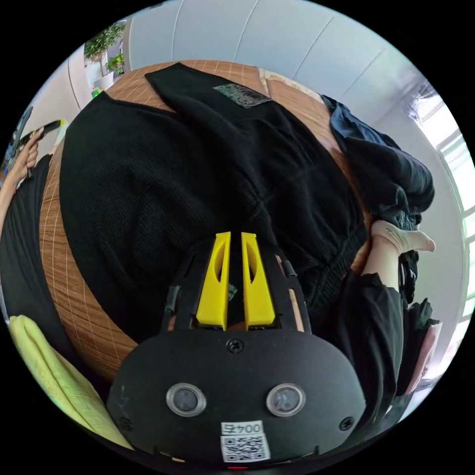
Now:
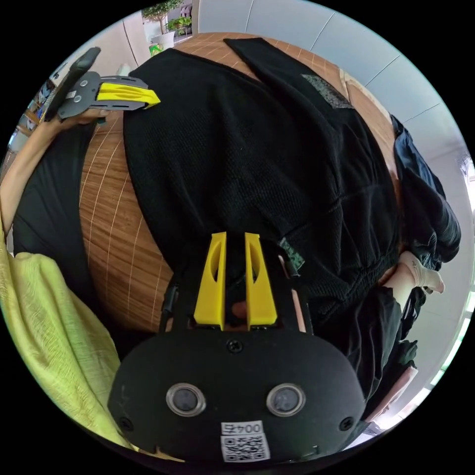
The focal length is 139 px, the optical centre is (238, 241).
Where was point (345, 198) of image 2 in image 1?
[270, 198]
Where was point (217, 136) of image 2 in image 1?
[125, 183]
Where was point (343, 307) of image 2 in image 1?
[311, 315]
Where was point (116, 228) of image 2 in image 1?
[70, 289]
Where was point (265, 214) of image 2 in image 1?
[180, 247]
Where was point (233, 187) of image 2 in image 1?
[144, 229]
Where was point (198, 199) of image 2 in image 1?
[118, 249]
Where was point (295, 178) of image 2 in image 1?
[204, 198]
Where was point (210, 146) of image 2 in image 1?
[120, 195]
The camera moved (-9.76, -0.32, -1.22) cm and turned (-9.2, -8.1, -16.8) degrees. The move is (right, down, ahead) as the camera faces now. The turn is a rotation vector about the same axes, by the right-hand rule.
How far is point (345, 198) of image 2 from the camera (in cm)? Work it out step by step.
In image 1: (270, 198)
Lens distortion: too large to triangulate
Depth ~ 21.7 cm
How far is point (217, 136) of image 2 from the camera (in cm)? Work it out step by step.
In image 1: (125, 183)
Lens distortion: too large to triangulate
Depth ~ 20.0 cm
